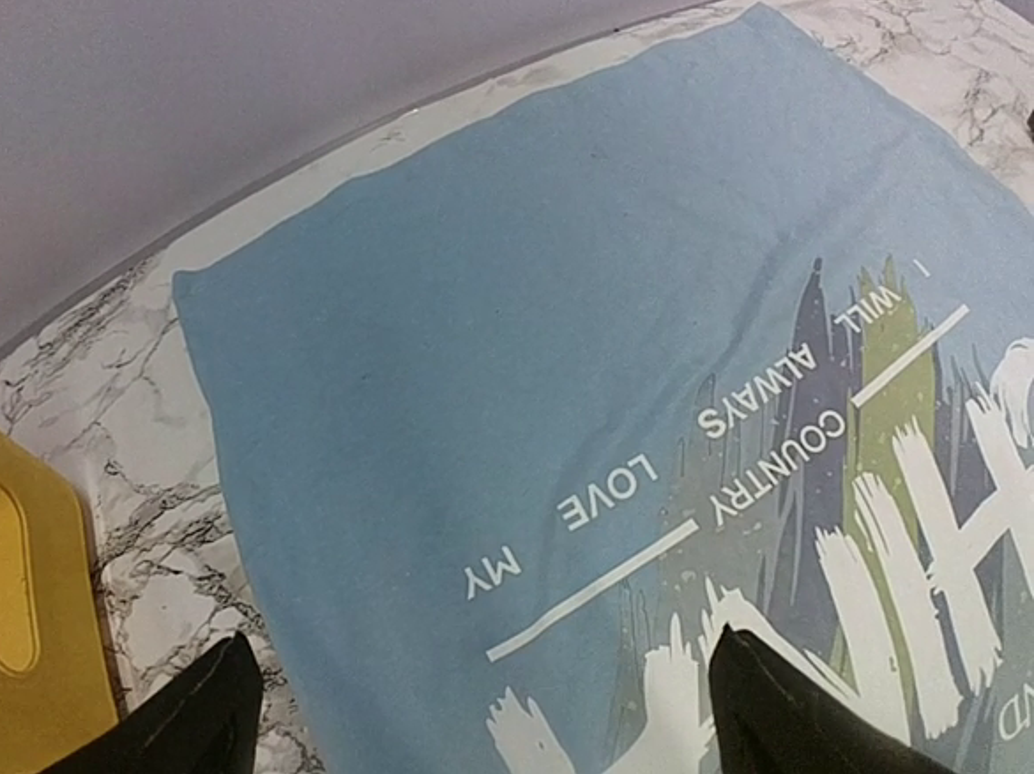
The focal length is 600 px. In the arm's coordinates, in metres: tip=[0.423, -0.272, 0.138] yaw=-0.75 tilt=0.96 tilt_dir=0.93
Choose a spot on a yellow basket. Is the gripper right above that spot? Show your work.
Yellow basket: pixel (6, 688)
Where the gripper would land: (543, 676)
Offset right in the image ≈ -0.188 m
Offset up in the image ≈ -0.027 m
Image right, in the arm's axes = (cos(yaw), sin(yaw)) = (cos(-0.75), sin(-0.75)) = (0.732, -0.682)
Image up, in the arm's axes = (-sin(yaw), cos(yaw)) = (0.682, 0.732)
Move = offset right × image right + offset up × image up = -0.188 × (0.732, -0.682) + (-0.027) × (0.682, 0.732) = (-0.156, 0.108) m
Goal = tip + move = (0.423, -0.272) + (-0.156, 0.108) = (0.267, -0.164) m
Length of the move = √((-0.156)² + 0.108²) = 0.190 m
Lined up (within 0.02 m)? 0.190 ≥ 0.02, so no
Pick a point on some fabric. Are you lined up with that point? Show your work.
Fabric: pixel (651, 366)
Where the gripper would land: (543, 676)
Offset right in the image ≈ 0.054 m
Offset up in the image ≈ 0.125 m
Image right, in the arm's axes = (cos(yaw), sin(yaw)) = (cos(-0.75), sin(-0.75)) = (0.732, -0.682)
Image up, in the arm's axes = (-sin(yaw), cos(yaw)) = (0.682, 0.732)
Move = offset right × image right + offset up × image up = 0.054 × (0.732, -0.682) + 0.125 × (0.682, 0.732) = (0.125, 0.055) m
Goal = tip + move = (0.423, -0.272) + (0.125, 0.055) = (0.548, -0.217) m
Length of the move = √(0.125² + 0.055²) = 0.137 m
Lined up (within 0.02 m)? 0.137 ≥ 0.02, so no
